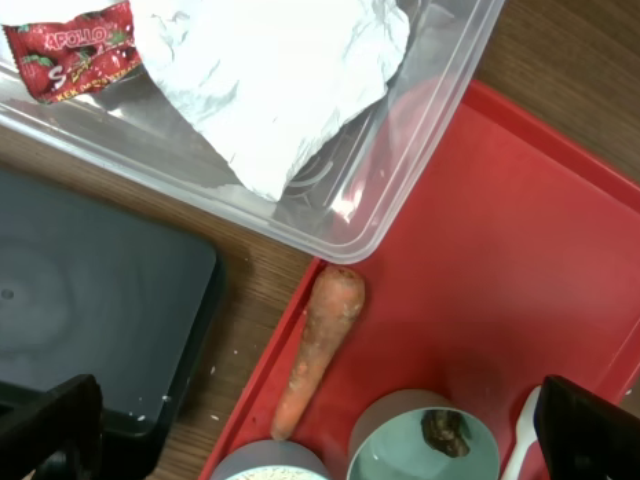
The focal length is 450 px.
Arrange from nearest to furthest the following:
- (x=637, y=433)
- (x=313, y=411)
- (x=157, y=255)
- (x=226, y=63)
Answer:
1. (x=637, y=433)
2. (x=226, y=63)
3. (x=157, y=255)
4. (x=313, y=411)

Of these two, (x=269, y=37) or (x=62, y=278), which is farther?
(x=62, y=278)

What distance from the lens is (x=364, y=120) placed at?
0.302 m

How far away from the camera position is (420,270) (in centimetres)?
34.2

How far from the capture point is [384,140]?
0.305 metres

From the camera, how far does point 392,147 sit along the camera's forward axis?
0.986ft

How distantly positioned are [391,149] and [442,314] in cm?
14.0

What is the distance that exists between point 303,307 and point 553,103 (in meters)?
0.242

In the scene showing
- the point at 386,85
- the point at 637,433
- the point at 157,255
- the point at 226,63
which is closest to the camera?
the point at 637,433

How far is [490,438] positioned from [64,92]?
1.221 ft

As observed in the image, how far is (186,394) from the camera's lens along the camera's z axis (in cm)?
32.1

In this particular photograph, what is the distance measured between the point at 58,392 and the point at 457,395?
348mm

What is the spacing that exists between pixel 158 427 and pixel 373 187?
0.787 feet

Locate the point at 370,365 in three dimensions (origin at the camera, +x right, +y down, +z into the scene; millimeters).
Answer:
(41, 100, 355)

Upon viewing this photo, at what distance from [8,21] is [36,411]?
289mm

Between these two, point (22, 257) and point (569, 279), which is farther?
point (569, 279)

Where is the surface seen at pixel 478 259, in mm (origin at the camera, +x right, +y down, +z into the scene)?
(124, 15, 347)

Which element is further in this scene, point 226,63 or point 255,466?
point 255,466

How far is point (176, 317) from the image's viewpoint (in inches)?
12.82

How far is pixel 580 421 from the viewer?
79 millimetres

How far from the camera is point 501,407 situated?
38.0 cm

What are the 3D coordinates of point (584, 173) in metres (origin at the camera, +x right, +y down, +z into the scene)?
(0.204, -0.051, 0.340)

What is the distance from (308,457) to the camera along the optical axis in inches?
13.78
